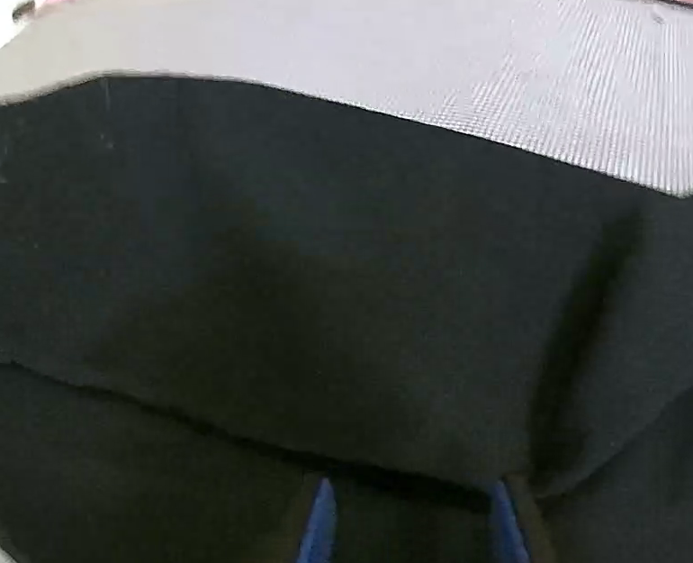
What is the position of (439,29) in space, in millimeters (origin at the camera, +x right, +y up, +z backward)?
(56, 165, -330)

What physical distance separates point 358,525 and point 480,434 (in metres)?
0.046

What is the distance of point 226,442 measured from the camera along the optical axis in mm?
172

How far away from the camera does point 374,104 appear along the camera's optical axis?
0.283 meters

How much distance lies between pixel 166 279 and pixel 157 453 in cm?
7.5

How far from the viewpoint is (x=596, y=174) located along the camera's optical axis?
219mm

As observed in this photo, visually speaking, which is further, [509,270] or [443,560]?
[509,270]

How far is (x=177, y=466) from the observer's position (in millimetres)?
169

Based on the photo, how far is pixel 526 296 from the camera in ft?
0.613

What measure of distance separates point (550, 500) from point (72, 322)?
0.638ft

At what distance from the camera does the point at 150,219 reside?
239mm

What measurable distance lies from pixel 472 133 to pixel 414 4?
0.168 meters

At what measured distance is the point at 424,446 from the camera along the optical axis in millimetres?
159

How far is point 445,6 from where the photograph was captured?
35.2cm

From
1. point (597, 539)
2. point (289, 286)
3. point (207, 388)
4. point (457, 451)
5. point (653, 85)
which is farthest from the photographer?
point (653, 85)

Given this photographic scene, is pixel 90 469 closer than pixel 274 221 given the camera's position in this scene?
Yes

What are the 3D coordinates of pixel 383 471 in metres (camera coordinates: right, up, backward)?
(0.010, -0.056, -0.157)

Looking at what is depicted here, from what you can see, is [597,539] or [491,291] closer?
[597,539]

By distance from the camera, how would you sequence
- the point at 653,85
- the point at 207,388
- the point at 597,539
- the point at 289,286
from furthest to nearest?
the point at 653,85 → the point at 289,286 → the point at 207,388 → the point at 597,539

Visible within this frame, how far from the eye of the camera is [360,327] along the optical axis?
19.0 cm

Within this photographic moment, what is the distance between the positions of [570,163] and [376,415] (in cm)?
14.3

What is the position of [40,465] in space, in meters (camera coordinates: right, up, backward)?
(-0.117, -0.064, -0.177)

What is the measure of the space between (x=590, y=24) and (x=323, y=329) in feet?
0.931
